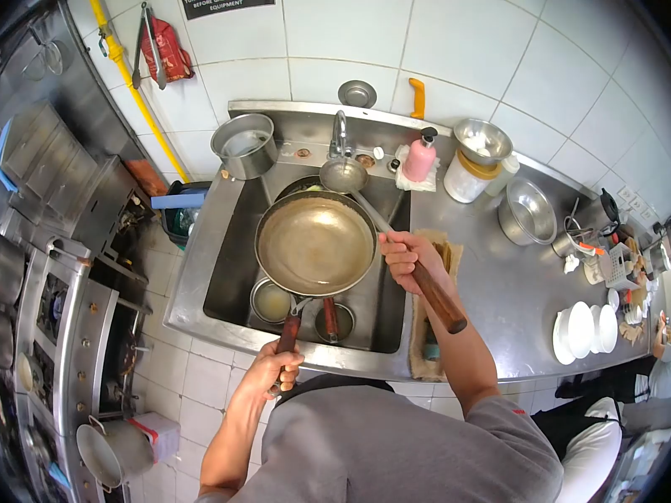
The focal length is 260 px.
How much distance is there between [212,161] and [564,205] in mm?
1674

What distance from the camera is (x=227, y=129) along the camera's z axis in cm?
69.5

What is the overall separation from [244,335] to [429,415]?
1.460 feet

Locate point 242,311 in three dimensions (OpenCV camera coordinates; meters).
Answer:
(-0.342, 0.221, 0.894)

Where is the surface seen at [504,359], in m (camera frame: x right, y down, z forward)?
(0.475, 0.300, 0.560)

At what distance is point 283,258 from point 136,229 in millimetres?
1590

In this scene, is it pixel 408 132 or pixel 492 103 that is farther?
pixel 408 132

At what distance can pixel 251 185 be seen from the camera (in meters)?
0.782

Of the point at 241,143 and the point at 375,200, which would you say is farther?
the point at 375,200

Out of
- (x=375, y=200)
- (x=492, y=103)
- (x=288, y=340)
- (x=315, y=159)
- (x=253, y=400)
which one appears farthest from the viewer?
(x=375, y=200)

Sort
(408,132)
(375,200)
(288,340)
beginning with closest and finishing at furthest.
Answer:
(288,340) < (408,132) < (375,200)

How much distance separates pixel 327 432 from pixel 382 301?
0.673 m

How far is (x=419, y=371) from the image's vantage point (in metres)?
0.544

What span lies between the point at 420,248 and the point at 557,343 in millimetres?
680

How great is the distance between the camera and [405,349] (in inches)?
22.85

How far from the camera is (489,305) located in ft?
2.049

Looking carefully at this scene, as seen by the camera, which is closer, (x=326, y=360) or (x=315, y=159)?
(x=326, y=360)

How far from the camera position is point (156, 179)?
115.2cm

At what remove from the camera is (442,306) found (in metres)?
0.315

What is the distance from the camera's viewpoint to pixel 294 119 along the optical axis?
766mm

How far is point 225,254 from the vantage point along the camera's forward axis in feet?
2.309

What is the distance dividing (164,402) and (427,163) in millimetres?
1801

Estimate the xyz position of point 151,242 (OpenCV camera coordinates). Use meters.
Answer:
(-1.321, -0.069, 1.509)
